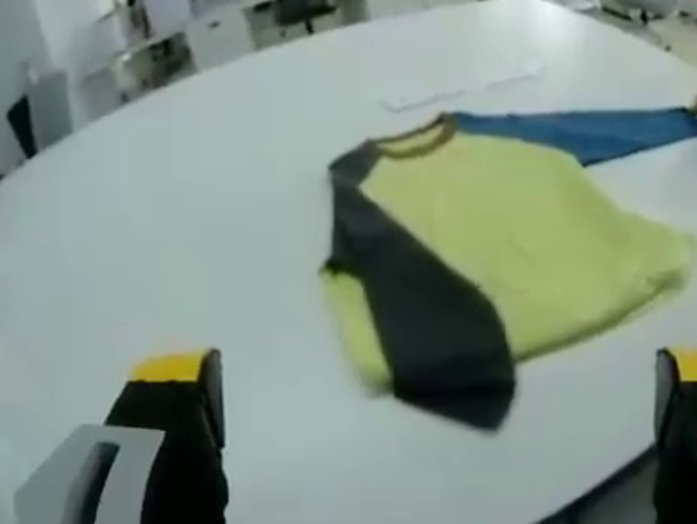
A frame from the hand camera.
From where the picture was taken, pixel (x=470, y=202) is about 40.7 cm away.
The actual distance between pixel (x=454, y=256) and the garment located at (x=501, y=247) is close to 4.8 cm.
The garment located at (x=501, y=247) is farther from the camera than pixel (x=470, y=344) by 6.5 cm.
Pixel (x=606, y=265) sits 30.2 cm from the camera.
The estimated depth of pixel (x=662, y=59) from the camera is 55.0 cm.
Measured from the camera, pixel (x=465, y=27) is 81.3 cm away.
The real-world distance between pixel (x=470, y=202) and pixel (x=465, y=27) is approximately 69.0 cm.
The 3D distance between pixel (x=606, y=265) and pixel (x=662, y=59) comes to 69.3 cm.
